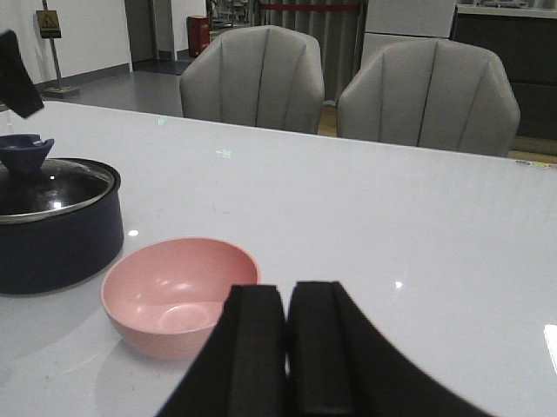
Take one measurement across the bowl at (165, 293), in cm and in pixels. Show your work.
True span ≈ 12.9 cm
Edge pixels: (127, 342), (215, 239)
Span in pixels = √((215 - 127)² + (342 - 239)²) = 135 px
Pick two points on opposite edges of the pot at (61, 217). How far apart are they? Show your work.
True span ≈ 14.5 cm
Edge pixels: (61, 159), (61, 287)
Span in pixels = 287 - 159 = 128 px
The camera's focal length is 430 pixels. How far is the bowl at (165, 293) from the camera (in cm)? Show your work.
Distance from the camera = focal length × true span / span in pixels = 430 × 12.9 / 135 = 41.1 cm
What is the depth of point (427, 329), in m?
0.41
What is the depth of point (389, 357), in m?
0.08
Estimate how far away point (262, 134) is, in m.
0.92
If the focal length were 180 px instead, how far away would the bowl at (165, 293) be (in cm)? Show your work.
Distance from the camera = focal length × true span / span in pixels = 180 × 12.9 / 135 = 17.2 cm
